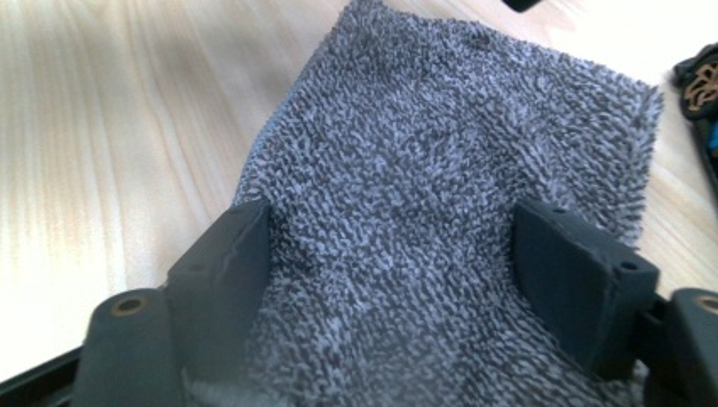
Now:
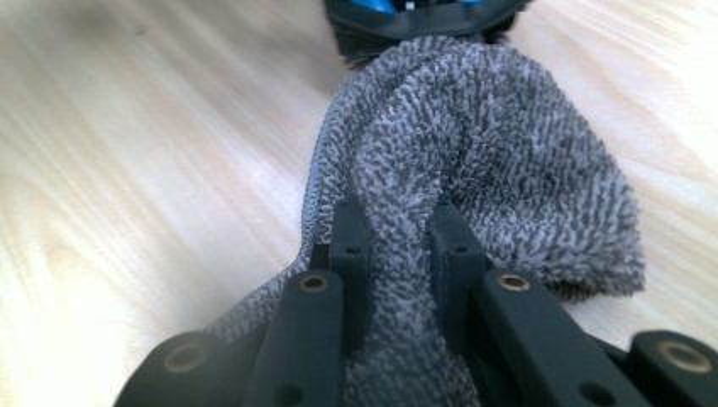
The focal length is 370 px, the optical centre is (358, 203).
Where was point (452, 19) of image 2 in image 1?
out of view
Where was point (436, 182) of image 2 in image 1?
moved
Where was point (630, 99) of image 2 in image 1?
out of view
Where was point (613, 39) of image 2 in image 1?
out of view
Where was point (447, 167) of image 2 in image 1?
moved
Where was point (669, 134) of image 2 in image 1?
out of view
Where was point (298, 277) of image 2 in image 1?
on the gripper
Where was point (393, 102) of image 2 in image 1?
moved
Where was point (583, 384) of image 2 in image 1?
on the gripper
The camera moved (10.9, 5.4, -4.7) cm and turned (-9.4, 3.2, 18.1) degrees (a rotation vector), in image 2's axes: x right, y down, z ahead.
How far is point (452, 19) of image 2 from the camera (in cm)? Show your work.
Match in image 1: out of view, so can't triangulate
Depth by eye ≈ 9.7 cm
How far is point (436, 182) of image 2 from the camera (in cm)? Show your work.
Match in image 1: it moved, so can't triangulate
Depth by eye ≈ 9.3 cm
